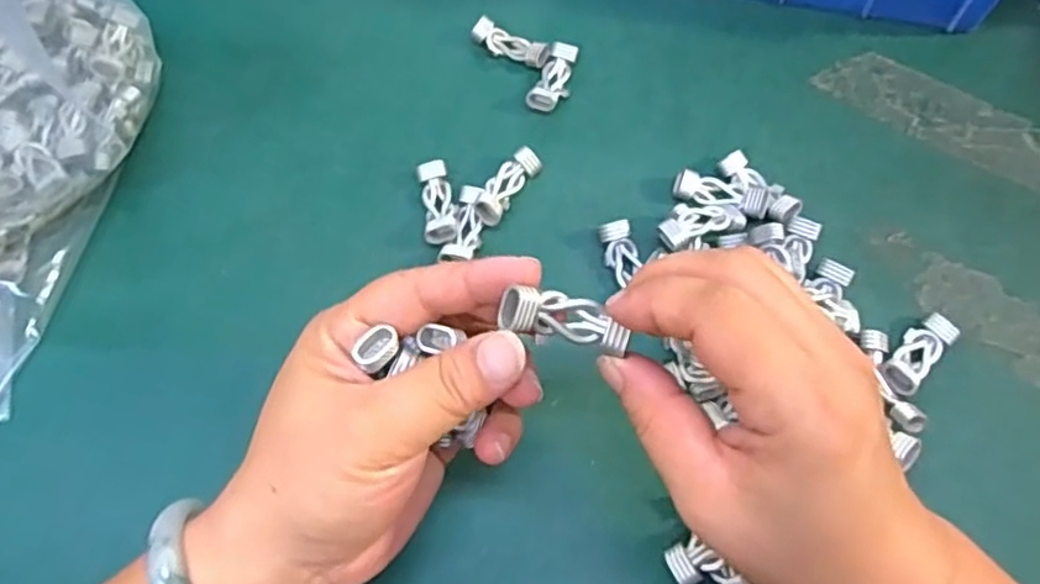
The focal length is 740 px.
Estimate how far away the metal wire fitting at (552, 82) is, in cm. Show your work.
Edges: (568, 43), (540, 113)
True size ~ 4.1 cm
Size in pixels = sqrt((568 - 540)**2 + (113 - 43)**2) = 75 px
Distance = focal length * true size / size in pixels = 740 * 4.1 / 75 = 40.5 cm
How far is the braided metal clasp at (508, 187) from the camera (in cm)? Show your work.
Edges: (533, 151), (479, 219)
True size ~ 4.2 cm
Size in pixels = sqrt((533 - 479)**2 + (219 - 151)**2) = 87 px
Distance = focal length * true size / size in pixels = 740 * 4.2 / 87 = 35.7 cm
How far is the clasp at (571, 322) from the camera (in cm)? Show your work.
Edges: (499, 306), (630, 332)
True size ~ 4.3 cm
Size in pixels = sqrt((630 - 499)**2 + (332 - 306)**2) = 134 px
Distance = focal length * true size / size in pixels = 740 * 4.3 / 134 = 23.7 cm
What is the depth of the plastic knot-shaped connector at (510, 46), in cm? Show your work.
Edges: (471, 28), (545, 61)
True size ~ 4.5 cm
Size in pixels = sqrt((545 - 471)**2 + (61 - 28)**2) = 81 px
Distance = focal length * true size / size in pixels = 740 * 4.5 / 81 = 41.1 cm
